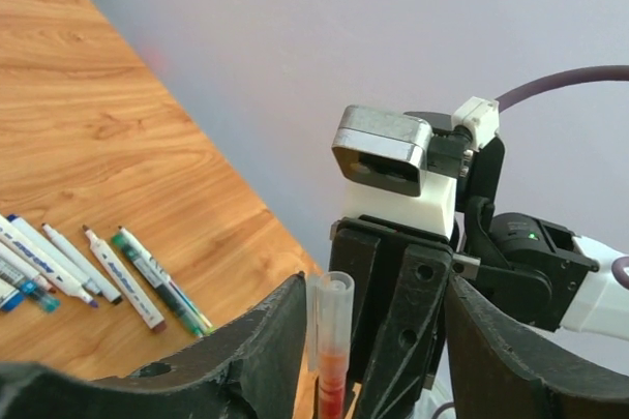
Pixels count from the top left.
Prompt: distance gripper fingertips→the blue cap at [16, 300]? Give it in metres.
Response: About 0.285 metres straight-line.

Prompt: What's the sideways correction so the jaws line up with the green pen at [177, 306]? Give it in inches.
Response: Around 7.3 inches left.

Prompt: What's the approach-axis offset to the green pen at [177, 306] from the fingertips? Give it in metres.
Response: About 0.121 metres, forward only.

